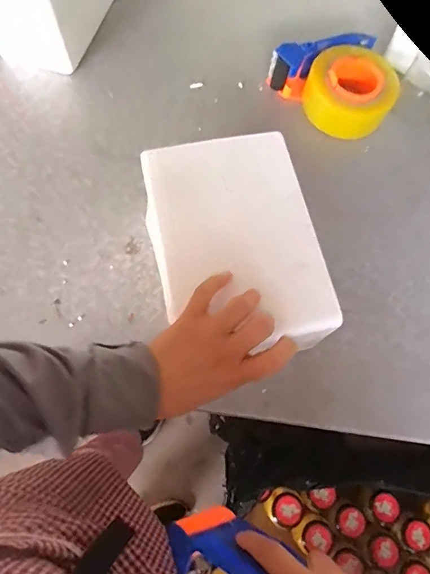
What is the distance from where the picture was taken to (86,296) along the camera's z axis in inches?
19.39

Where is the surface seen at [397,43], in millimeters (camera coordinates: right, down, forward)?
(267, -356, 599)

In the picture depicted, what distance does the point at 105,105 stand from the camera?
58.4 centimetres

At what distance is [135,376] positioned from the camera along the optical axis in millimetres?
325

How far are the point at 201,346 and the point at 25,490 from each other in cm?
36.2

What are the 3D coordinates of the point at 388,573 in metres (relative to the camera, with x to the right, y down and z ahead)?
(0.377, 0.623, 0.890)

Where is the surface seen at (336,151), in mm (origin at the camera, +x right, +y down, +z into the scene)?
(171, -192, 579)

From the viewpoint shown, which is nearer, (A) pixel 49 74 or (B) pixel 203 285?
(B) pixel 203 285

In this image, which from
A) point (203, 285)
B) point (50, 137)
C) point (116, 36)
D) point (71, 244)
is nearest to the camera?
point (203, 285)

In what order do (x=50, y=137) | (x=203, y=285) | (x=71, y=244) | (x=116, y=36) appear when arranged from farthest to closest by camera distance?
1. (x=116, y=36)
2. (x=50, y=137)
3. (x=71, y=244)
4. (x=203, y=285)

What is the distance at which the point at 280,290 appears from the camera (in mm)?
377

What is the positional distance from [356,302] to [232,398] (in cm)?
19.0

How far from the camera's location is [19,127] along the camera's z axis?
22.33 inches

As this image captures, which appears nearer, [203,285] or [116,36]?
[203,285]

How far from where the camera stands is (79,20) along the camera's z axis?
0.571 meters

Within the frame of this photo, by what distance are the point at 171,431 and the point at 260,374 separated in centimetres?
95.8

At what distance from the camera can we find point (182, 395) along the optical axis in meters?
0.327

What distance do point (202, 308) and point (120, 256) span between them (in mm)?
210

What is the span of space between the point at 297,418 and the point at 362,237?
241mm

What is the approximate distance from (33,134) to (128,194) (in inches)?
6.36

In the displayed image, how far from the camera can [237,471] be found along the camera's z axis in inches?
35.98

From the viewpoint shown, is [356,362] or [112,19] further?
[112,19]

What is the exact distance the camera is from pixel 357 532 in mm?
884
